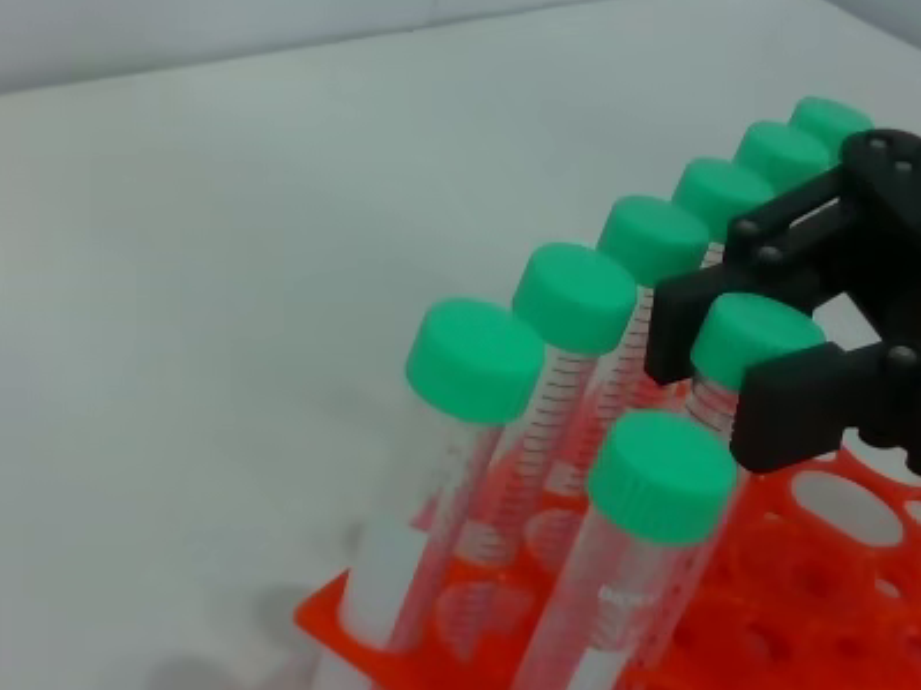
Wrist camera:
In the frame, the green cap @ column 665, row 476 relative to the test tube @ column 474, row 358 is on the right.
In this shot, the vertical image direction of the green cap @ column 665, row 476 with respect to the test tube is down.
